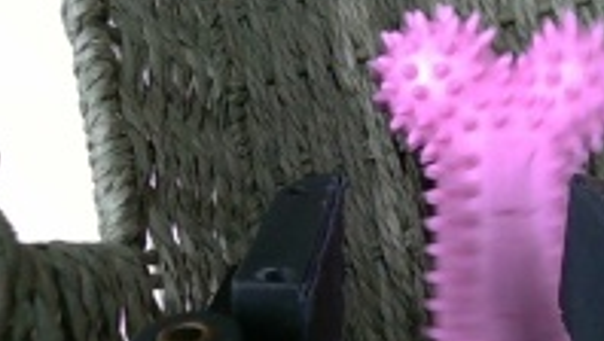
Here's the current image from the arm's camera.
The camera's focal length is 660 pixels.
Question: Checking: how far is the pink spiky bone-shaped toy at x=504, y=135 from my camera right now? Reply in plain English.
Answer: Roughly 5.8 in.

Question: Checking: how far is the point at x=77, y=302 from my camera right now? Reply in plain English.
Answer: Roughly 3.6 in.

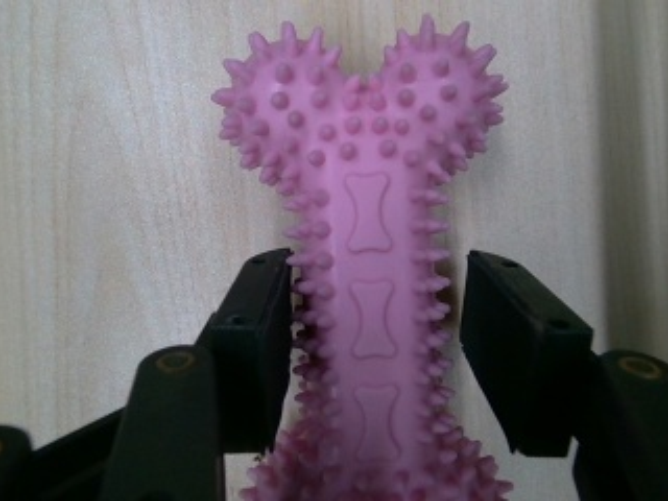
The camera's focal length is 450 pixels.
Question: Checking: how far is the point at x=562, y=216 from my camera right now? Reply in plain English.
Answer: Roughly 4.5 in.

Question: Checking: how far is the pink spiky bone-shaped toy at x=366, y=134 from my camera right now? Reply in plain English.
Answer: Roughly 2.9 in.

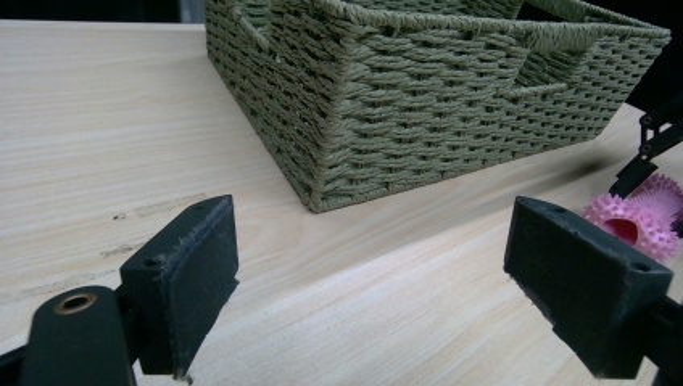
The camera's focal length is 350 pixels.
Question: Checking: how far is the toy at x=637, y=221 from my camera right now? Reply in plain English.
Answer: Roughly 9.4 in.

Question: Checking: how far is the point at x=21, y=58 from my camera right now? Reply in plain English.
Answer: Roughly 12.0 in.

